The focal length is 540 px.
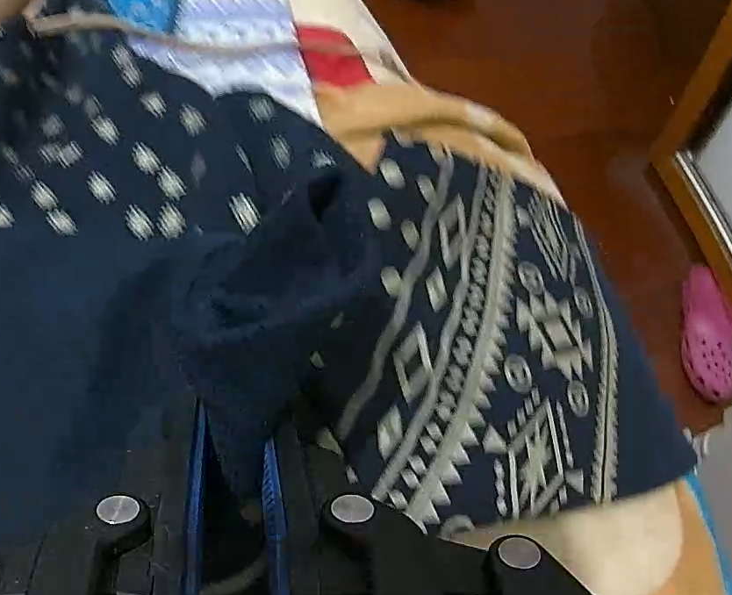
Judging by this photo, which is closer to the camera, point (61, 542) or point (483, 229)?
point (61, 542)

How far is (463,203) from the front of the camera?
0.224m

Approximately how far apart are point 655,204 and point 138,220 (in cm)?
106.3

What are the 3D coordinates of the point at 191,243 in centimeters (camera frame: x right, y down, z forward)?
(-6.5, -2.0, 19.6)

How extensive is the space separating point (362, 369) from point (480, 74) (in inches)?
42.13

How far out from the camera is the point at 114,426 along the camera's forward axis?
15.9cm

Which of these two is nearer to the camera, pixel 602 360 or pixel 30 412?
pixel 30 412

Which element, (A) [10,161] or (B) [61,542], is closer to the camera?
(B) [61,542]

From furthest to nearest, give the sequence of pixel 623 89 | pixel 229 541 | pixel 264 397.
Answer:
pixel 623 89 > pixel 229 541 > pixel 264 397

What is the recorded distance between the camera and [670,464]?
212mm

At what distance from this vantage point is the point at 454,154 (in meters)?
0.225

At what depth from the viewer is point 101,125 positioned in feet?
0.706

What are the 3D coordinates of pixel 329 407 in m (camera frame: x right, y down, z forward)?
(-0.011, 0.036, 0.174)

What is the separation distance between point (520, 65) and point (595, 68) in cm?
24.3

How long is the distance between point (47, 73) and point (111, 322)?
0.141m

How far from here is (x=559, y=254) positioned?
0.242 m

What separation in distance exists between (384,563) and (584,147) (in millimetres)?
1122

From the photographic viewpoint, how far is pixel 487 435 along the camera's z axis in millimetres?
179

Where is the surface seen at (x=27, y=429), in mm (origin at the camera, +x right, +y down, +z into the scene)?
(-110, 46, 150)

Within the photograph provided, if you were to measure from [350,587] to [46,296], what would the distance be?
169 mm

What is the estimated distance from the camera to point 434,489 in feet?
0.542

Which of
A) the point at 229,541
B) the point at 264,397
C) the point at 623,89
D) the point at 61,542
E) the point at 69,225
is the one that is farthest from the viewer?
the point at 623,89

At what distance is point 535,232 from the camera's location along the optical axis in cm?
24.1
